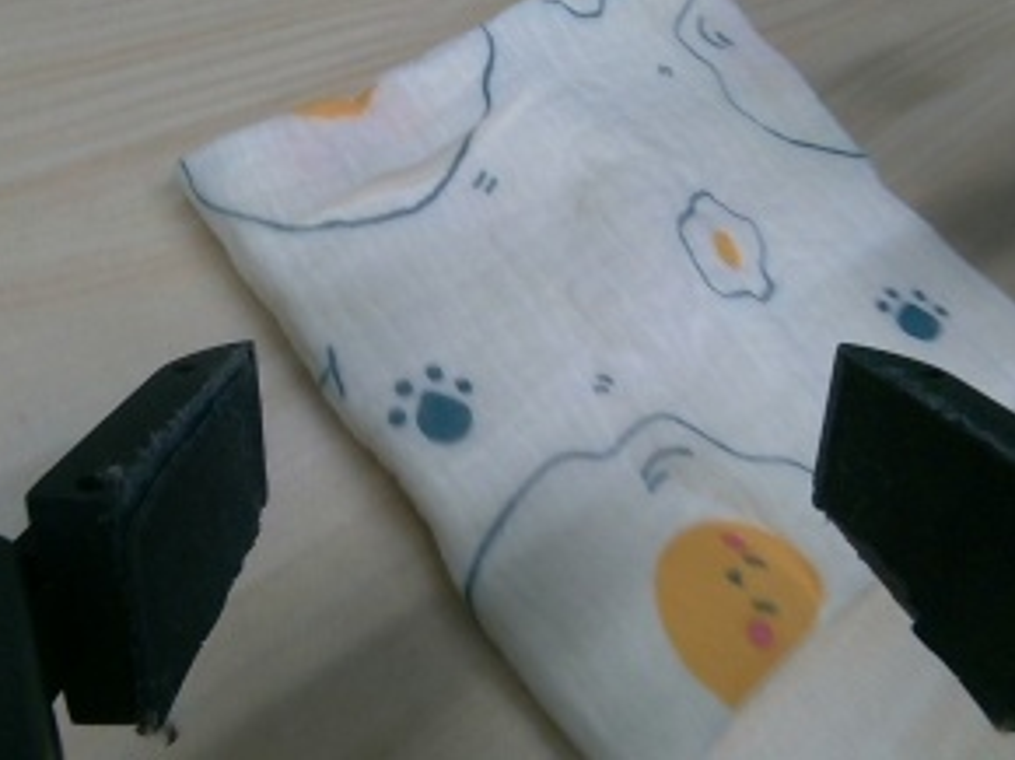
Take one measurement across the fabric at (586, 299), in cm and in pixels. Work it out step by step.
Physical size ≈ 14.0 cm
Edge pixels: (382, 81), (860, 593)
Size in the image = √((860 - 382)² + (593 - 81)²) = 700 px
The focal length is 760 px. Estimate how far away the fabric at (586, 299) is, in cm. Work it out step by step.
Depth = focal length · physical size / size in the image = 760 · 14.0 / 700 = 15.2 cm
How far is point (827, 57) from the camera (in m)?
0.246
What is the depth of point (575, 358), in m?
0.145
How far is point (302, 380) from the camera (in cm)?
14.3
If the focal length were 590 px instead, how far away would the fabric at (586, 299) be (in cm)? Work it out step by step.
Depth = focal length · physical size / size in the image = 590 · 14.0 / 700 = 11.8 cm
